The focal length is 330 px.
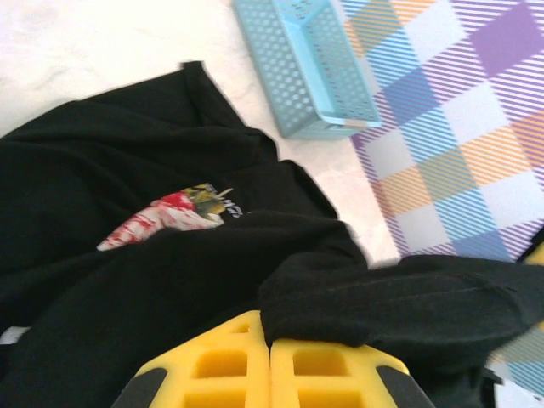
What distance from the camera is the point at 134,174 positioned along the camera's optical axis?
1.080 feet

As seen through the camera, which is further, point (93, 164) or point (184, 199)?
point (184, 199)

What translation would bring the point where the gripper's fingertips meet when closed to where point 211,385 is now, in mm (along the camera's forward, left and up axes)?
(-34, 11, 3)

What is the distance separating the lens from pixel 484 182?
62.3cm

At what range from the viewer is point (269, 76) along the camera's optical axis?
1.760 ft

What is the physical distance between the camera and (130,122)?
33.5cm

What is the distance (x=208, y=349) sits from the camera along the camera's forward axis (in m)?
0.07

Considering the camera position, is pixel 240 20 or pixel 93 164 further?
pixel 240 20

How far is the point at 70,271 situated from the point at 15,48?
0.23 m

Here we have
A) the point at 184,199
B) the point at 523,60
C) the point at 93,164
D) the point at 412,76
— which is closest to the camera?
the point at 93,164

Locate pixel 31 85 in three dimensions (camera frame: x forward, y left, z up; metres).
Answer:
(0.308, 0.220, 0.112)

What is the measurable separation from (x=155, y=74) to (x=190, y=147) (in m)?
0.11

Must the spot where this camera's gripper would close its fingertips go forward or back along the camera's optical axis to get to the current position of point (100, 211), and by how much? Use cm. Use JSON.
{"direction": "forward", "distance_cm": 20.0}

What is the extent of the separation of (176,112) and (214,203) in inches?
4.92

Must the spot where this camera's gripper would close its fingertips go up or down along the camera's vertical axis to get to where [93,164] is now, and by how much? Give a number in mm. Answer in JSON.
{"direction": "up", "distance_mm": 71}

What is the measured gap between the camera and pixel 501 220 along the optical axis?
0.62 m

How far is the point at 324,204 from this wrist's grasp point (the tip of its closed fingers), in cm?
42.2

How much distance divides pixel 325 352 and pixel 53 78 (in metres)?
0.37

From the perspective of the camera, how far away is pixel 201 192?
37.2cm

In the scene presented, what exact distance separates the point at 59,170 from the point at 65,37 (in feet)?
0.56

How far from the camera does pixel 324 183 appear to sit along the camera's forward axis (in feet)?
1.90

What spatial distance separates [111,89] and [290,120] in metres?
0.26

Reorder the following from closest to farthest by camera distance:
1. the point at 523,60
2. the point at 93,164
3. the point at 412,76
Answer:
1. the point at 93,164
2. the point at 523,60
3. the point at 412,76

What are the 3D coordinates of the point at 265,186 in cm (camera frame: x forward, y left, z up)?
(45.1, 0.2, 2.5)

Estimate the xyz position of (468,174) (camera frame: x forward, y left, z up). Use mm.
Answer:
(638, -389, 59)

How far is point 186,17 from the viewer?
0.48 m

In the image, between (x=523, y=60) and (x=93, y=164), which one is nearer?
(x=93, y=164)
